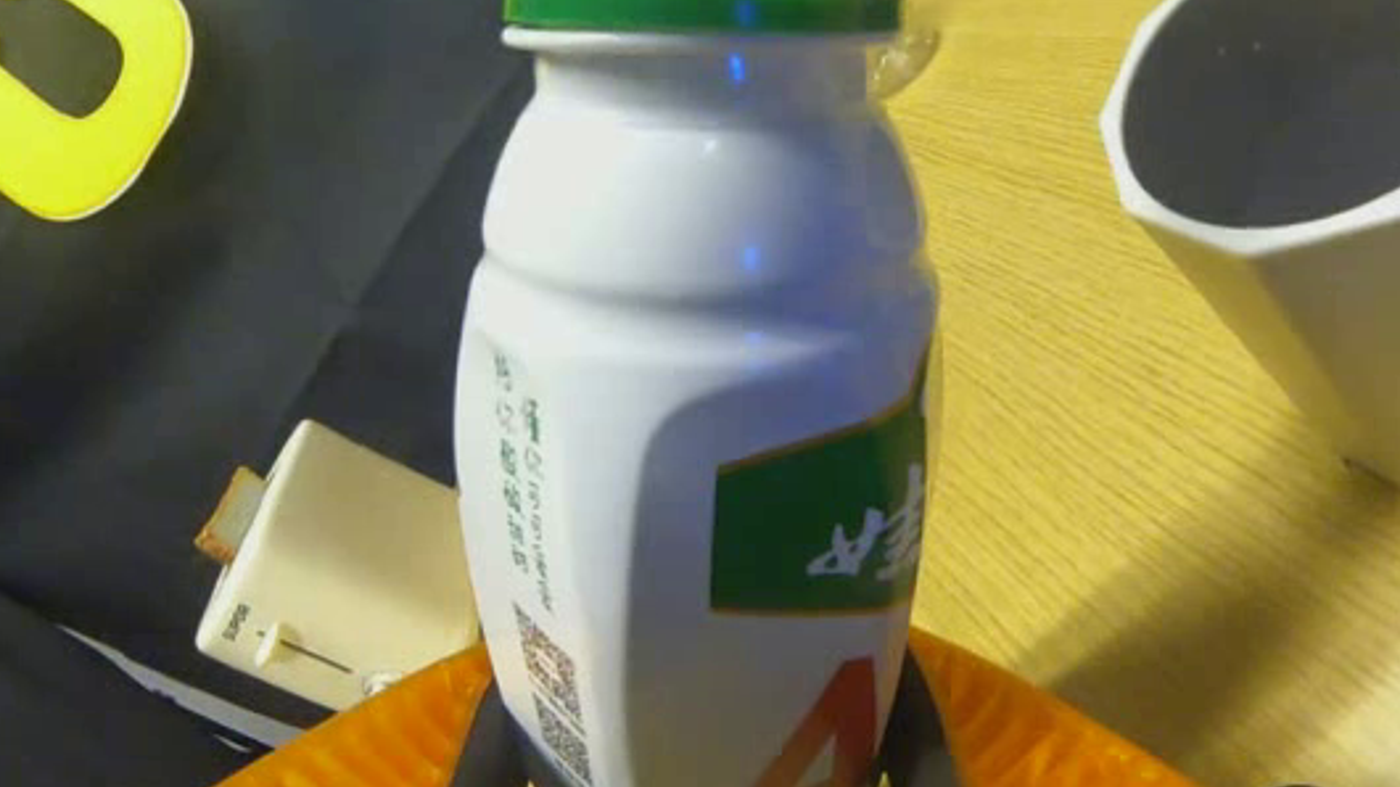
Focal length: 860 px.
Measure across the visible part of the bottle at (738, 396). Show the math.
Actual span ≈ 4.8 cm
Endpoints: (459, 376), (928, 411)
Apparent span = √((928 - 459)² + (411 - 376)²) = 470 px
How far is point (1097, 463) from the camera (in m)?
0.24
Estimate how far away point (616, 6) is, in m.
0.07
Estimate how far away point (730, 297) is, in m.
0.07
